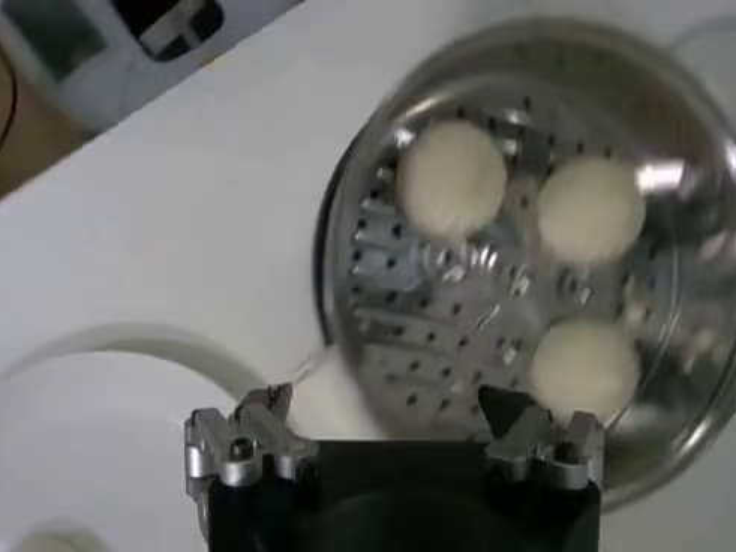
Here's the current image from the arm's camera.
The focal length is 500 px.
1. Going by depth from the camera, is the steamer near (703, 407) the nearer one relative to the spot at pixel (170, 198)?
yes
2. What's the range from the camera to the spot at pixel (104, 228), in cm?
The camera is 44.1 centimeters from the spot at pixel (104, 228).
3. Which one's nearer, the spot at pixel (462, 338) or the spot at pixel (105, 204)?
The spot at pixel (462, 338) is closer to the camera.
4. Could you estimate how far the spot at pixel (128, 158) is from the camera, in cm?
About 44.5 centimeters.
5. From this vantage point, how far off is the spot at pixel (721, 203), in cm?
Close to 33.1 centimeters.
6. How far is the spot at pixel (128, 528) from where the picture was taken, in cm?
Close to 44.2 centimeters.
7. How far do you reckon the spot at pixel (128, 528) is from the steamer near (703, 407), in cm?
That's roughly 48.0 centimeters.
